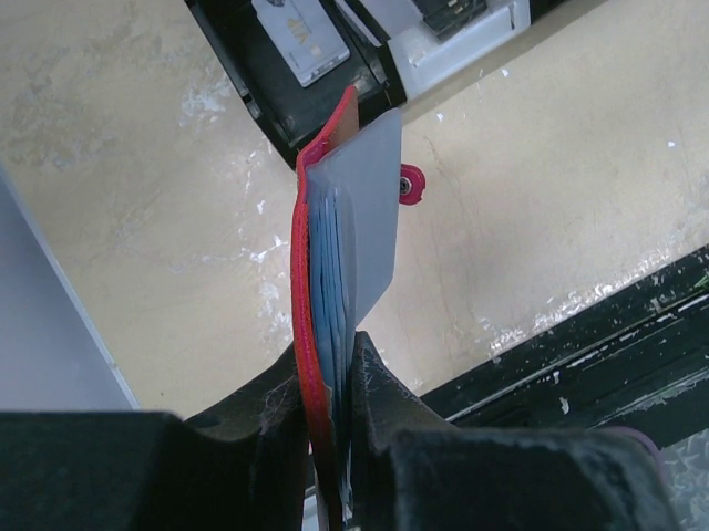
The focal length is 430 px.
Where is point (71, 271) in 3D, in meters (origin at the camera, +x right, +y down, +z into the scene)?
(-0.299, 0.002, 0.442)

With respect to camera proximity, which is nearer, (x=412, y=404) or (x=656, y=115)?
(x=412, y=404)

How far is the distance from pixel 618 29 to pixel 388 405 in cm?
45.1

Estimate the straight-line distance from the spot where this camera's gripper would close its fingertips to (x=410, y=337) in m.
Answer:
0.28

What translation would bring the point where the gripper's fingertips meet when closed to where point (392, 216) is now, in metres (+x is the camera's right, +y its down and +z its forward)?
(0.023, -0.048, 0.044)

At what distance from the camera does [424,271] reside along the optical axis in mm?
413

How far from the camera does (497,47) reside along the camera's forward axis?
15.55 inches

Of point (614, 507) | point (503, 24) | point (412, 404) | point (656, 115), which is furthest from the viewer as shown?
point (656, 115)

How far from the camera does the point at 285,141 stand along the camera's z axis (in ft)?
1.19

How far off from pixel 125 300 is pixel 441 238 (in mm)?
325

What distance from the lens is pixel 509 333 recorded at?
411 mm

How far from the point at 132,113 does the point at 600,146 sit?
453mm

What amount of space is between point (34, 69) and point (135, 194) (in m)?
0.16

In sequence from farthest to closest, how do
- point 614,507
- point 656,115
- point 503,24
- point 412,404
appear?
1. point 656,115
2. point 503,24
3. point 412,404
4. point 614,507

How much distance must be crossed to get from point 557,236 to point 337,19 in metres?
0.29

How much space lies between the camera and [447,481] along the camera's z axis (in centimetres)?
3.0

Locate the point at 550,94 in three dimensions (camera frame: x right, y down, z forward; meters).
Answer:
(0.176, -0.162, 0.395)

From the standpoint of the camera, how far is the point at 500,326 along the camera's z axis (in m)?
0.41

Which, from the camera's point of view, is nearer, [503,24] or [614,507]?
[614,507]

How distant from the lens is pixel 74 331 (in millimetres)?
445

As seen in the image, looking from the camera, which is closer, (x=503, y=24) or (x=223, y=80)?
(x=503, y=24)

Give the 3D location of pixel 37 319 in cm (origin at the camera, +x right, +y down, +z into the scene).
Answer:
(-32.1, 5.0, 42.4)

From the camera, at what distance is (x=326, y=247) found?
4.23 inches

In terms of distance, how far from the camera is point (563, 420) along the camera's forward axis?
0.41 meters

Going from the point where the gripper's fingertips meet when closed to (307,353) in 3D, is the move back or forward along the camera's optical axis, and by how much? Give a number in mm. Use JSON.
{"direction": "back", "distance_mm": 58}

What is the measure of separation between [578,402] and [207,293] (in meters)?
0.38

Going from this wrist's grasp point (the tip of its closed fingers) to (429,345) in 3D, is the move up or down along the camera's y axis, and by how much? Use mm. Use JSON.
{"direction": "down", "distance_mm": 49}
